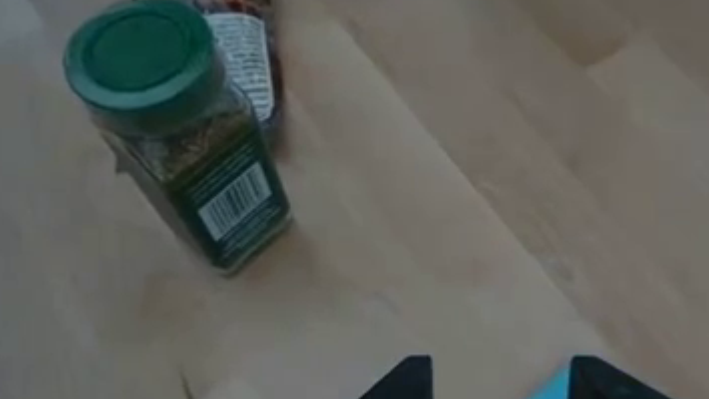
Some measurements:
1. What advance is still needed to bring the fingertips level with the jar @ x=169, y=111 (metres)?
Approximately 0.105 metres.
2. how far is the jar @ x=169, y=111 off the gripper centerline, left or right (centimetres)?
From here, 9.2 centimetres to the left.
